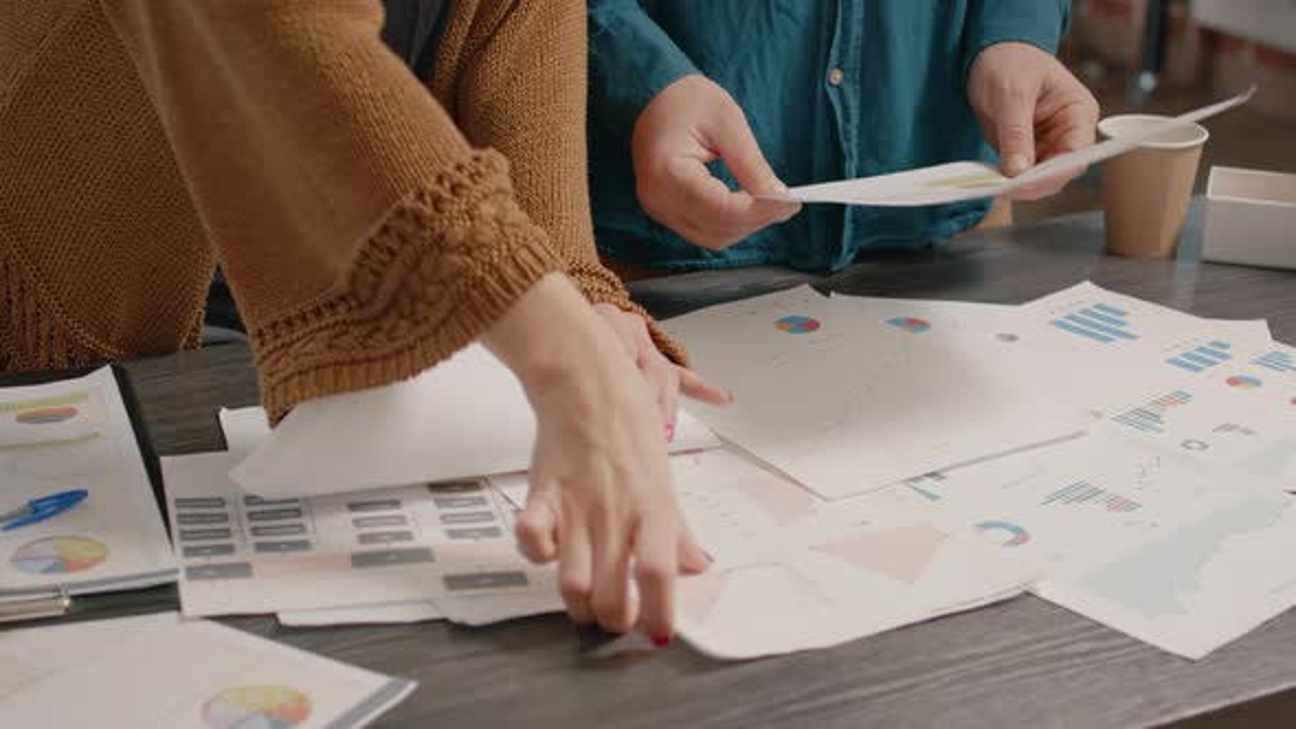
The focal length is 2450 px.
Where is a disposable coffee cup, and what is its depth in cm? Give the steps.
Position in the image: (1149, 187)
Opposite edges: (1136, 258), (1163, 117)
Size in pixels = sqrt((1163 - 1136)**2 + (258 - 117)**2) = 144 px
True size ~ 9.4 cm
Distance from the camera = focal length * true size / size in pixels = 2450 * 9.4 / 144 = 159.9 cm
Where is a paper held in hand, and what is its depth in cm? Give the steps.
Position in the image: (982, 174)
Opposite edges: (758, 196), (1255, 91)
Size in pixels = sqrt((1255 - 758)**2 + (196 - 91)**2) = 508 px
True size ~ 29.2 cm
Distance from the camera = focal length * true size / size in pixels = 2450 * 29.2 / 508 = 140.8 cm
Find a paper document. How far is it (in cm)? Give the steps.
Position in the image: (411, 433)
Opposite edges: (231, 473), (701, 424)
Size in pixels = sqrt((701 - 231)**2 + (473 - 424)**2) = 473 px
True size ~ 23.7 cm
Distance from the camera = focal length * true size / size in pixels = 2450 * 23.7 / 473 = 122.8 cm
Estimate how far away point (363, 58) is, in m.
1.15
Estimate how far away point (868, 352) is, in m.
1.43
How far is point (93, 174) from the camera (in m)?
1.32
